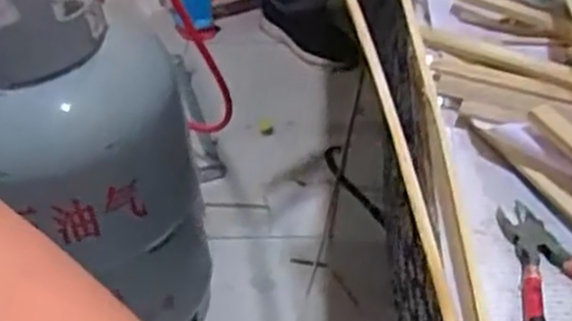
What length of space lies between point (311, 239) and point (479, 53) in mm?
875

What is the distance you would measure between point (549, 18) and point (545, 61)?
4.1cm

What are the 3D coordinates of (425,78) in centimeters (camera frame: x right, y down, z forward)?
(9.7, -5.7, 53.8)

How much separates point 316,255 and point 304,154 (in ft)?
0.98

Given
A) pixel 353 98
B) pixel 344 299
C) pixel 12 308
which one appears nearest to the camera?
pixel 12 308

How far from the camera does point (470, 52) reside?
572 millimetres

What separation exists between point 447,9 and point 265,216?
35.18 inches

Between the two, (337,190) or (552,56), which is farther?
(337,190)

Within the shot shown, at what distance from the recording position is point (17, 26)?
860 mm

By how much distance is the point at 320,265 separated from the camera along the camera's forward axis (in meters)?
1.36

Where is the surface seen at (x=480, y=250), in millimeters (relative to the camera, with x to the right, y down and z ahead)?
(114, 52, 442)

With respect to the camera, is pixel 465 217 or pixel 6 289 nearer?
pixel 6 289

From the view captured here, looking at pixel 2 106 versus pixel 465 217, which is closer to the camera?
pixel 465 217

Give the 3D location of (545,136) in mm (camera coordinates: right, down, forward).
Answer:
(158, -15, 460)

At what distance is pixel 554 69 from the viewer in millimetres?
528

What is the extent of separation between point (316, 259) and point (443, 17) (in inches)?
32.18

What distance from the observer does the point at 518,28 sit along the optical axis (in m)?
0.58

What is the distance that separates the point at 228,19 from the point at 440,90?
1.52 metres

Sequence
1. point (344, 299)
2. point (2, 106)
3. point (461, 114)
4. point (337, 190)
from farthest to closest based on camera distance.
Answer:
point (337, 190), point (344, 299), point (2, 106), point (461, 114)

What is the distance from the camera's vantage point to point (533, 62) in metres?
0.55

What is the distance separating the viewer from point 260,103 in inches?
68.14

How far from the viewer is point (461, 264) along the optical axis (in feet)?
1.44

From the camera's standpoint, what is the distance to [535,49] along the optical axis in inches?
22.18
